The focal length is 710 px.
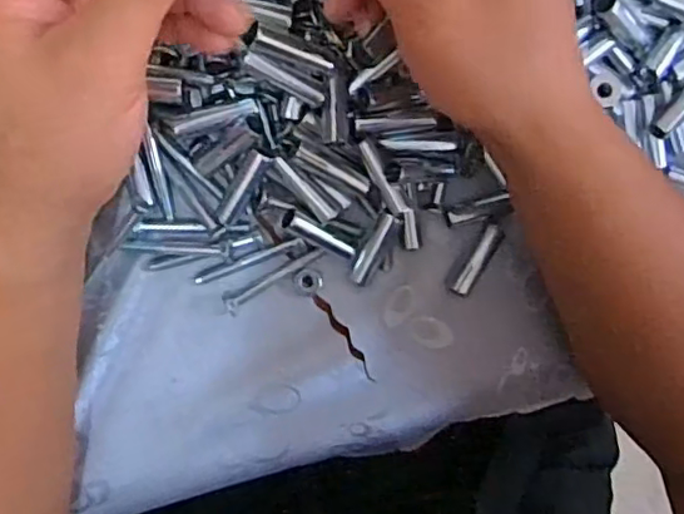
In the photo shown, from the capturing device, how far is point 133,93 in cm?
23.3

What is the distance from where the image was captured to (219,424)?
34.7 centimetres

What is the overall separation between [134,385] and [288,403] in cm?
7.6

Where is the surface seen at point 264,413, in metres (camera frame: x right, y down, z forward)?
(-0.038, 0.078, 0.352)

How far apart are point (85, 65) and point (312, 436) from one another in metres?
0.217

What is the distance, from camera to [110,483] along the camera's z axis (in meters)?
0.344

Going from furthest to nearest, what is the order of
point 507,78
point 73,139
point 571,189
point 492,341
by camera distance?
point 492,341, point 571,189, point 507,78, point 73,139

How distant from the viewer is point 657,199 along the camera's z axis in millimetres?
293

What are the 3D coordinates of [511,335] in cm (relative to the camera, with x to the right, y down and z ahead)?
(8.9, 4.1, 37.0)

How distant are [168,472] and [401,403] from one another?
0.121m

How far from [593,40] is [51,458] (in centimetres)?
31.6

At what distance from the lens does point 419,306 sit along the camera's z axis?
359 millimetres

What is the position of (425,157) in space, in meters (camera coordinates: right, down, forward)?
(0.040, -0.048, 0.340)

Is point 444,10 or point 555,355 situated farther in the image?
point 555,355

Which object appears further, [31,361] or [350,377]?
[350,377]

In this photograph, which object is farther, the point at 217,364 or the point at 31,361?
the point at 217,364

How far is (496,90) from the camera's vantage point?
25.3cm

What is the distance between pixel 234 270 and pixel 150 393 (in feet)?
0.236

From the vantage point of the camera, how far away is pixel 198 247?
33.7 centimetres

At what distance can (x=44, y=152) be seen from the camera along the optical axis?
225 mm

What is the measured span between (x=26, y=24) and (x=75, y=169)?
0.046 metres

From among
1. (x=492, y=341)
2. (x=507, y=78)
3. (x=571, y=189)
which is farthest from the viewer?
(x=492, y=341)

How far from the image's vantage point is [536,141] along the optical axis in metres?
0.268
